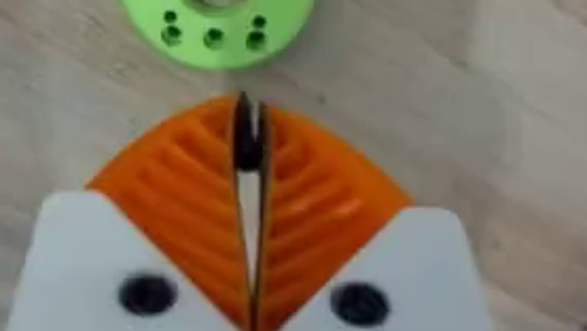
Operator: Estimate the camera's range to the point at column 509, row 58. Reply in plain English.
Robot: The range from the camera to the point at column 509, row 58 is 37.6 cm.
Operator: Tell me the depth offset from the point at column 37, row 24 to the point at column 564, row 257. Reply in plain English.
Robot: With the point at column 37, row 24 set to zero depth, the point at column 564, row 257 sits at 6.9 cm.
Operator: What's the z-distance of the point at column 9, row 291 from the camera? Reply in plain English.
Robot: The distance between the lens and the point at column 9, row 291 is 43.0 cm.
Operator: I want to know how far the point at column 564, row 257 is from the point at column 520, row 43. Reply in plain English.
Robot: The direct distance between the point at column 564, row 257 and the point at column 520, row 43 works out to 12.5 cm.
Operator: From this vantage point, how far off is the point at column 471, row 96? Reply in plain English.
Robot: Relative to the camera, the point at column 471, row 96 sits at a depth of 38.4 cm.
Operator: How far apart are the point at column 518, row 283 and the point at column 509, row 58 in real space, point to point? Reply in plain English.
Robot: The straight-line distance between the point at column 518, row 283 and the point at column 509, row 58 is 12.9 cm.
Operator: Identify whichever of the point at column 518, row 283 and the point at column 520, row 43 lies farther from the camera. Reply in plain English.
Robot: When the point at column 518, row 283 and the point at column 520, row 43 are compared by camera distance, the farther is the point at column 518, row 283.
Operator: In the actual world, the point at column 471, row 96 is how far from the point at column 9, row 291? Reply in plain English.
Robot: Going straight from the point at column 471, row 96 to the point at column 9, row 291 covers 27.0 cm.
